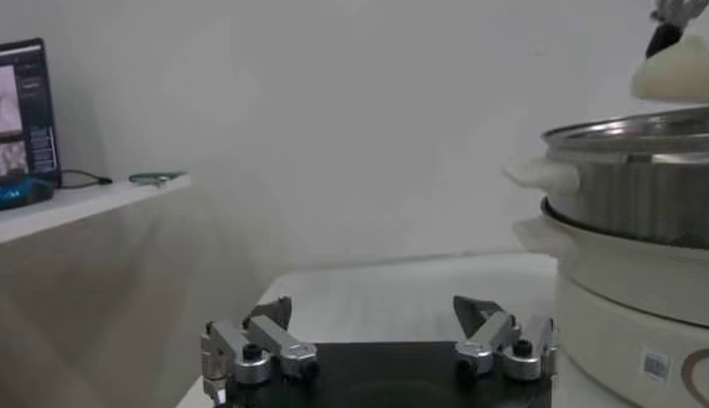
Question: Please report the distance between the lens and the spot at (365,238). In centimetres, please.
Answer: 74.8 centimetres

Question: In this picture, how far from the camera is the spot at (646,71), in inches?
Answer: 14.4 inches

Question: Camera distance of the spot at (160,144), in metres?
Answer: 0.770 metres

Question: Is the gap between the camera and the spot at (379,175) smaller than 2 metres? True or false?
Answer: true

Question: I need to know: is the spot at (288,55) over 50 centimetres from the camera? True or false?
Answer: true

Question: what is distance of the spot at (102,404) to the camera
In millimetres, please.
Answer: 906 millimetres

